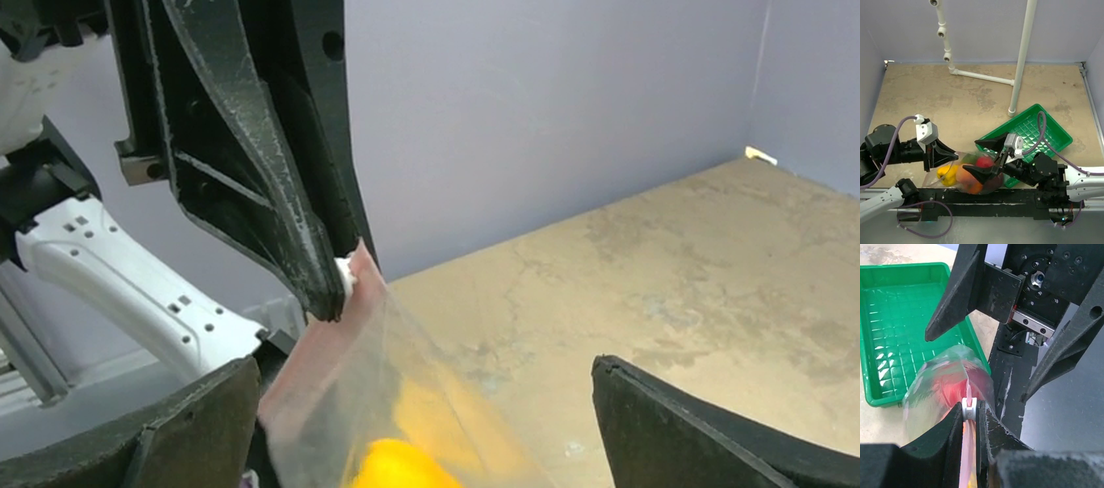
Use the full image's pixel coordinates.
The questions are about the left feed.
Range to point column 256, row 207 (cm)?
About 19.0 centimetres from the camera.
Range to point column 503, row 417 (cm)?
About 52.8 centimetres from the camera.
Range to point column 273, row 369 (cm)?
About 42.0 centimetres from the camera.
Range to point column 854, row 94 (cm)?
About 72.9 centimetres from the camera.
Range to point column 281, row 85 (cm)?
About 18.3 centimetres from the camera.
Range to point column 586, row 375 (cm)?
About 55.3 centimetres from the camera.
